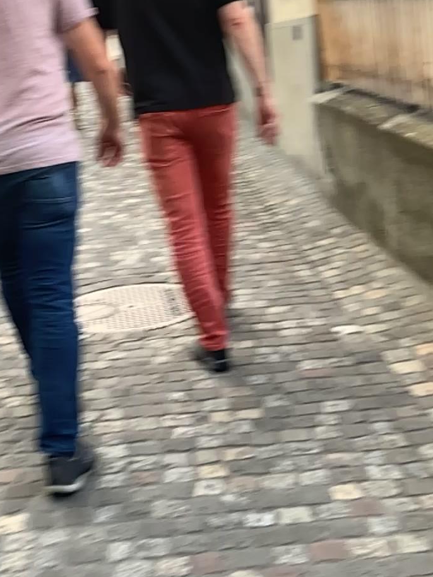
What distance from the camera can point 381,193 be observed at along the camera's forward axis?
187 inches

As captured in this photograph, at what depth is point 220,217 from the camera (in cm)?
384

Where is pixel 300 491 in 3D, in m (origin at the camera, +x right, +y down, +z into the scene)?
(0.24, 0.58, 2.87)

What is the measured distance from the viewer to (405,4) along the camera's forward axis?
4.25 meters

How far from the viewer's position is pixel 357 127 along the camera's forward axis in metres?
5.02

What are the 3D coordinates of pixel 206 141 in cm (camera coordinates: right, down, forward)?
(-4, -53, 371)

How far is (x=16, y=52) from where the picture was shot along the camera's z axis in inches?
109

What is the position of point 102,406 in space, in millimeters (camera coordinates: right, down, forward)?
(-400, 413, 3514)

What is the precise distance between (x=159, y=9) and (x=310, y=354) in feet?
4.53

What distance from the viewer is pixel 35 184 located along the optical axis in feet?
9.41

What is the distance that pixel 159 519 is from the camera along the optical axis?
276cm

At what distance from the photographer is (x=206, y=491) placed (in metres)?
2.90

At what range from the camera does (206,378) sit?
146 inches
